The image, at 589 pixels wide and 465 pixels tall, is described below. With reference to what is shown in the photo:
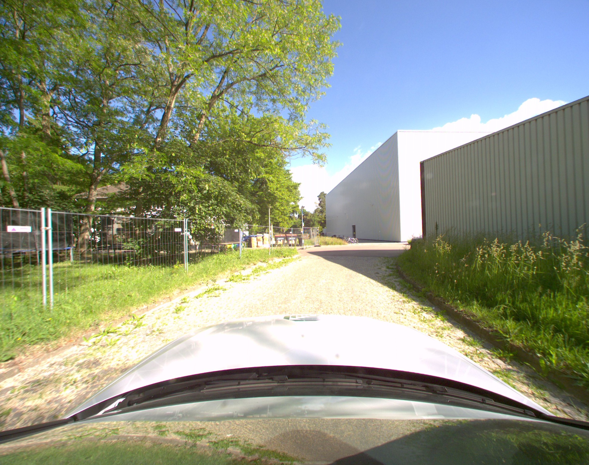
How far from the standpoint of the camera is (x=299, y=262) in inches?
449

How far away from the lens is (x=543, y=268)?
3.95 meters

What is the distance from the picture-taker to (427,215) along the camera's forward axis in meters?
13.1

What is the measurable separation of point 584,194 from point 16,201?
25.1 m

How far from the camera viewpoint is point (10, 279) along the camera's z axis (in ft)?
23.8

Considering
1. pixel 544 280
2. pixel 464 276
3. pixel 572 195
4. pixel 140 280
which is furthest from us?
pixel 572 195

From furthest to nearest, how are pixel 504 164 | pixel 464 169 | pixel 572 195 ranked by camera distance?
pixel 464 169, pixel 504 164, pixel 572 195

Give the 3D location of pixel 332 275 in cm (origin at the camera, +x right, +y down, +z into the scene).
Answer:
(118, 152, 766)

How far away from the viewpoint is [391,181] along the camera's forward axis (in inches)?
1202

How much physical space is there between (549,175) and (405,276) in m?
5.75

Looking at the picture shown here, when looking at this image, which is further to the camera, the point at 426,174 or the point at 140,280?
the point at 426,174

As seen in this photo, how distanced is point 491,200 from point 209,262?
11.7 meters

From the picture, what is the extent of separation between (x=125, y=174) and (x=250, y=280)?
546cm

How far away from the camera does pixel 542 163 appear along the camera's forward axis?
7.35 metres

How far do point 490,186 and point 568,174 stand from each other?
8.32 feet

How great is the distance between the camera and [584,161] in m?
6.30

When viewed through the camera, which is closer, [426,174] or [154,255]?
[154,255]

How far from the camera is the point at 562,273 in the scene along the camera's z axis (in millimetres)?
3597

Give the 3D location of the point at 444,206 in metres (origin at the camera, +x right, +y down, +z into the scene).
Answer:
(7.81, -1.33, 11.81)

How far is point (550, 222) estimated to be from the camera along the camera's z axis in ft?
23.5

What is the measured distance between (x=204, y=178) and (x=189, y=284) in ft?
12.8

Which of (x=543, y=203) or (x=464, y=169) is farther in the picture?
(x=464, y=169)

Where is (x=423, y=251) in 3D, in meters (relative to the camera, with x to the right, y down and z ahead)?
(3.97, 0.65, 7.02)
